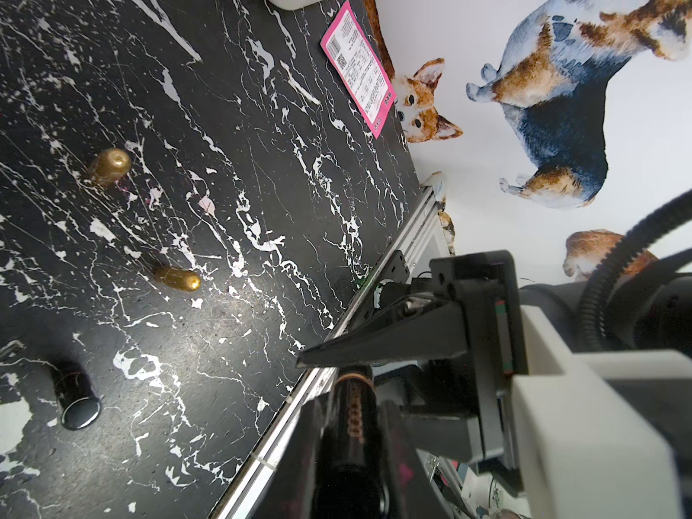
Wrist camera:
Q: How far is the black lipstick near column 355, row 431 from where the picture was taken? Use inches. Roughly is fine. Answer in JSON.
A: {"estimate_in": 4}
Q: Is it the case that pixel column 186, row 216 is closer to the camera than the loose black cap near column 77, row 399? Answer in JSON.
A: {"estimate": false}
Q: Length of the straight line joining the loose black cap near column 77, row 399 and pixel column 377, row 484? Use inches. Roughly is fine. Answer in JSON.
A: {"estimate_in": 9}
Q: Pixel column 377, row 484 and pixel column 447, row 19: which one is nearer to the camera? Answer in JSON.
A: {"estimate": "pixel column 377, row 484"}
